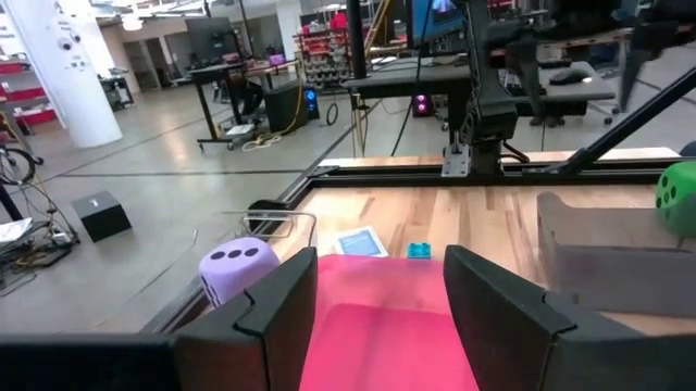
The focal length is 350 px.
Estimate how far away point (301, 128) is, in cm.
473.2
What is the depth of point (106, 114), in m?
5.03
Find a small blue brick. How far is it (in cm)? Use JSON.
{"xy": [419, 249], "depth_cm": 48.5}
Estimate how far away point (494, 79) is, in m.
0.60
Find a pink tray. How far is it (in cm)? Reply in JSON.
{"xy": [385, 345], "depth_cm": 37.1}
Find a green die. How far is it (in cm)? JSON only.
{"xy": [675, 197], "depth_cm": 45.0}
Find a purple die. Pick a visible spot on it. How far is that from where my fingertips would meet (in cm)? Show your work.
Where the fingertips would meet: at (383, 260), depth ≈ 11.0 cm
Purple die: at (235, 265), depth ≈ 40.2 cm
Forward = object depth − fingertip depth = 40.2 − 11.0 = 29.2 cm
Right of the fingertips ≈ -14.2 cm
Down from the fingertips ≈ 5.7 cm
Distance = √(forward² + right² + down²) = √(29.2² + (-14.2)² + 5.7²) = 33.0 cm
